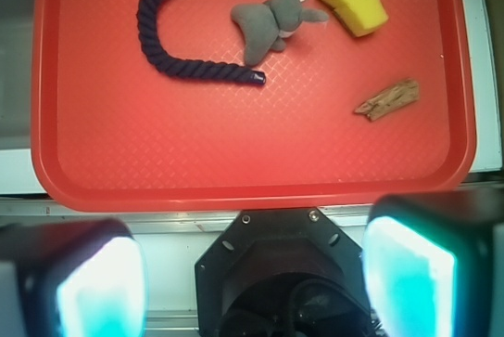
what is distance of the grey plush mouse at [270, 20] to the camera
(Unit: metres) 0.258 metres
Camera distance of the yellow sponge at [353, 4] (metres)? 0.267 metres
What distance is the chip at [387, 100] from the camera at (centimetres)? 27.7 centimetres
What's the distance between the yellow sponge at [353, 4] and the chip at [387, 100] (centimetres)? 9.2 centimetres
